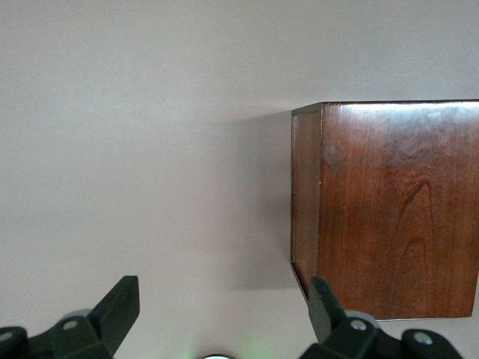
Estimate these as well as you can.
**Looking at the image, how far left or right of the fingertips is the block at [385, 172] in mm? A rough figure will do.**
right: 216

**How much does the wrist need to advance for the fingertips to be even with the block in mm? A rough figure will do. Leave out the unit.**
258

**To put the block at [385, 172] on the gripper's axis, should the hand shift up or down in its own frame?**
up

